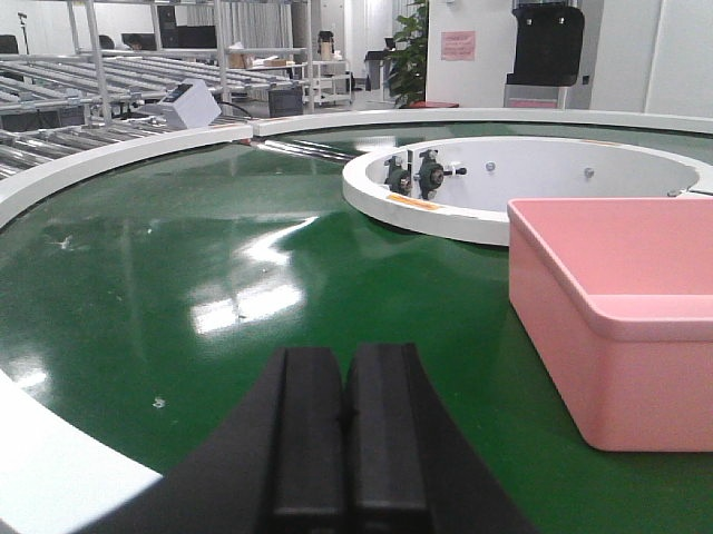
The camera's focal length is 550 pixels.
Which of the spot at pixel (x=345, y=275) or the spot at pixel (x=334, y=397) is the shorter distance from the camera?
The spot at pixel (x=334, y=397)
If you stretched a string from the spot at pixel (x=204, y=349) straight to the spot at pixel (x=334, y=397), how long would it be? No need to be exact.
38 cm
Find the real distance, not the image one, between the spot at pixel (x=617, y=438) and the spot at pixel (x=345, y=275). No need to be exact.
33 cm
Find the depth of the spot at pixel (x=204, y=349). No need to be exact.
46 cm
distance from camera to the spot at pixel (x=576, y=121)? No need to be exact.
159 cm
